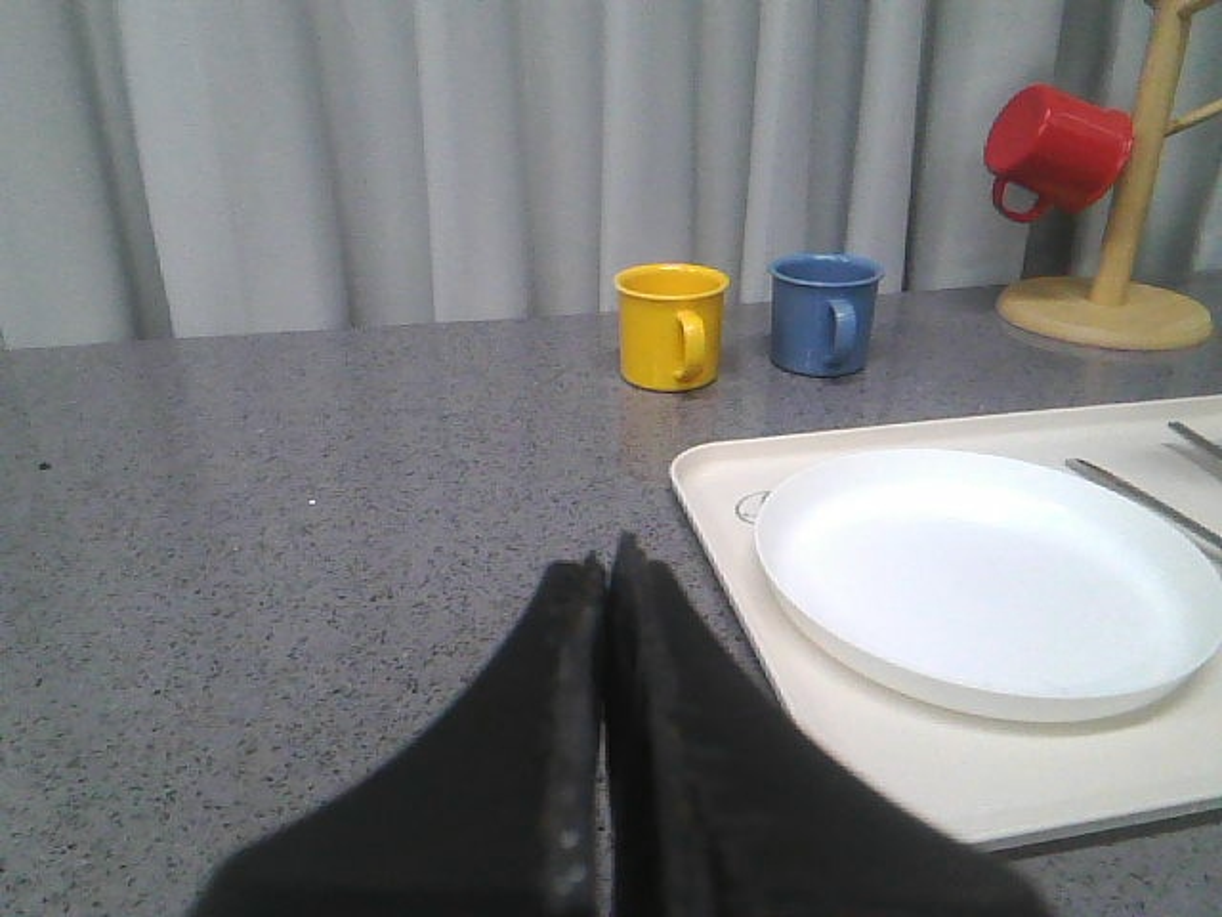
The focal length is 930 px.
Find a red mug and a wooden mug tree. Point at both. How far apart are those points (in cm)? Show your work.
Red mug: at (1056, 146), depth ≈ 65.6 cm
Wooden mug tree: at (1117, 211), depth ≈ 71.3 cm
Difference across the image ≈ 8.0 cm
Depth difference = 71.3 − 65.6 = 5.7 cm
Total distance = √(difference across the image² + depth difference²) = √(8.0² + 5.7²) = 9.8 cm
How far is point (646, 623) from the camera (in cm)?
10.0
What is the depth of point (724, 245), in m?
0.806
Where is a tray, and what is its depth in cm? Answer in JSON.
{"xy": [736, 516], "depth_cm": 47.6}
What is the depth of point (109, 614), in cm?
41.0
